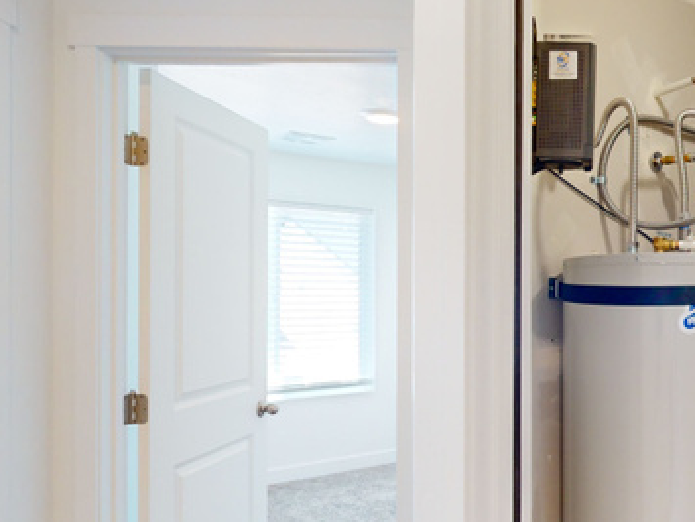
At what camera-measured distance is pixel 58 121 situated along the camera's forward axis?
2.43 metres

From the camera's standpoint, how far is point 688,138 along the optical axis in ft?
7.04

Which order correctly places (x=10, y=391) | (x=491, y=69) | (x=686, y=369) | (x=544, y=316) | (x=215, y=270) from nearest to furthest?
(x=491, y=69)
(x=686, y=369)
(x=544, y=316)
(x=10, y=391)
(x=215, y=270)

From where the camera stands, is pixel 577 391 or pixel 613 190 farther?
pixel 613 190

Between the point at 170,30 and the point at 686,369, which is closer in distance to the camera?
the point at 686,369

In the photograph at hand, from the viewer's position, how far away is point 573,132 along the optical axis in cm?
142

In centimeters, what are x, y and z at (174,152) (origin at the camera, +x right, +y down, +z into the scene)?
(-48, -34, 268)

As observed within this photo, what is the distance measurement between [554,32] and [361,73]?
6.08 feet

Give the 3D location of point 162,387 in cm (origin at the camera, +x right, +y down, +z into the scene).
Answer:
(-50, 40, 257)

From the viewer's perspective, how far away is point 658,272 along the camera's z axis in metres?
1.47

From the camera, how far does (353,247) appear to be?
19.7 feet

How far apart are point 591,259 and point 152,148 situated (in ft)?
4.89

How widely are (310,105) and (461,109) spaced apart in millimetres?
3326

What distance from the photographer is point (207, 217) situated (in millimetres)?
2845

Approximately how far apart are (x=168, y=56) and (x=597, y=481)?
67.2 inches

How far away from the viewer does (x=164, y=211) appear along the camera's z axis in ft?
8.62

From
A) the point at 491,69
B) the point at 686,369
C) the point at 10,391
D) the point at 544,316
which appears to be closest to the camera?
the point at 491,69

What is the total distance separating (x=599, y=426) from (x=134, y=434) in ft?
4.79

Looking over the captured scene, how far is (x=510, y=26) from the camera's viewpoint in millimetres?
1163

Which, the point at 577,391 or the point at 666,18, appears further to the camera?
the point at 666,18

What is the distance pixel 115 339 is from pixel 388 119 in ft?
8.27

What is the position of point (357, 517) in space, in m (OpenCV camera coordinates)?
(0.12, 1.58, 4.63)

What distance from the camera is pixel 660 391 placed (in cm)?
147
